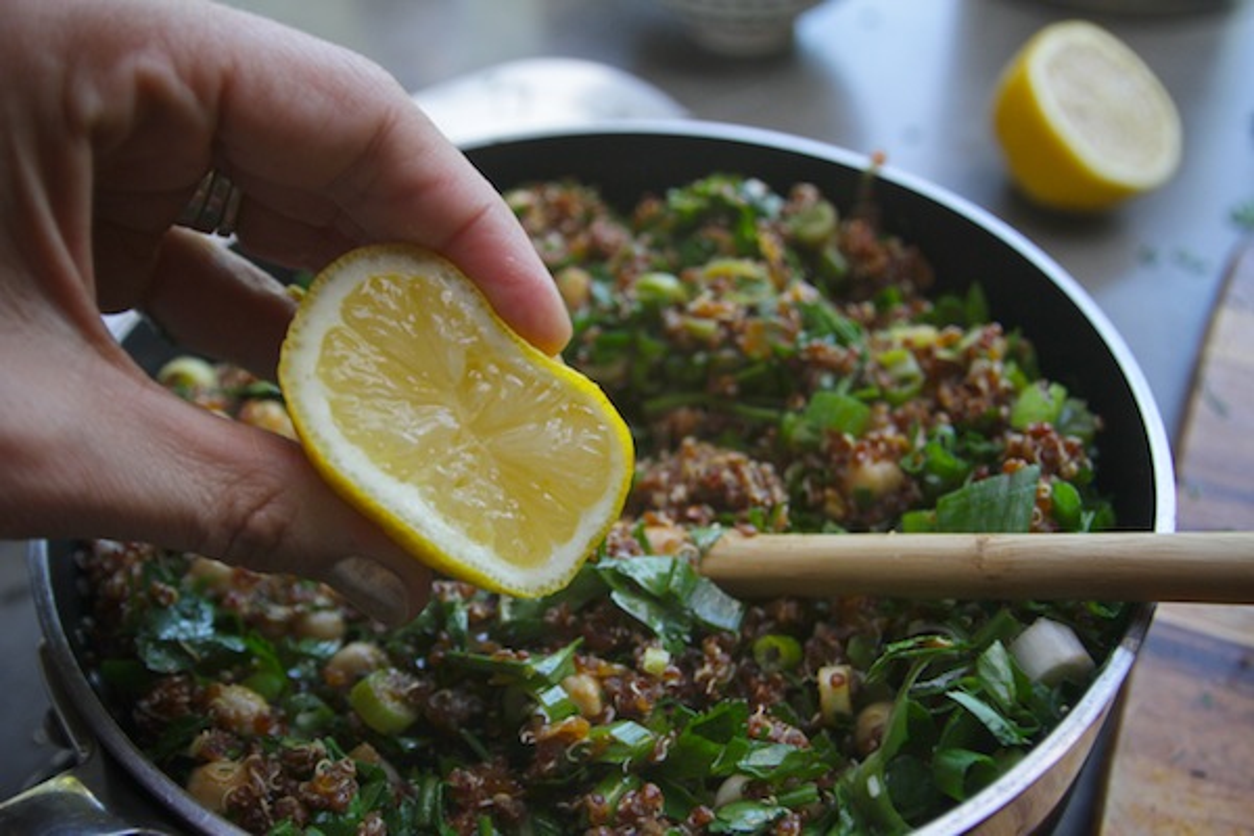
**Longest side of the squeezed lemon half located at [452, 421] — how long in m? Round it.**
0.06

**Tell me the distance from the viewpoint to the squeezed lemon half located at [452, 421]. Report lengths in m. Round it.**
0.30

